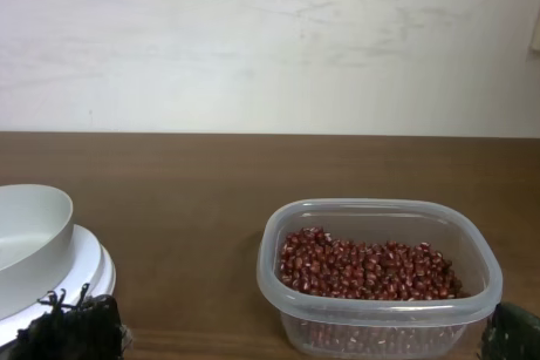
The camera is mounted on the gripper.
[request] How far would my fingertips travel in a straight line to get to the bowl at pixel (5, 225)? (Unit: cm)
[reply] Right now, the bowl at pixel (5, 225) is 32.9 cm from the gripper tips.
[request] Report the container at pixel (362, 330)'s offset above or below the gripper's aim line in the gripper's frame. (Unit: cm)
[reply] The TCP, moving up or down in the tool frame to center on the container at pixel (362, 330), needs to go 11.5 cm down.
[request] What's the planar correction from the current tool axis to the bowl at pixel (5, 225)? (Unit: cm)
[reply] The alignment correction needed for the bowl at pixel (5, 225) in the end effector's frame is 25.0 cm left and 9.2 cm down.
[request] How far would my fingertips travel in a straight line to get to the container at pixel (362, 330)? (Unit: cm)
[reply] Right now, the container at pixel (362, 330) is 16.1 cm from the gripper tips.
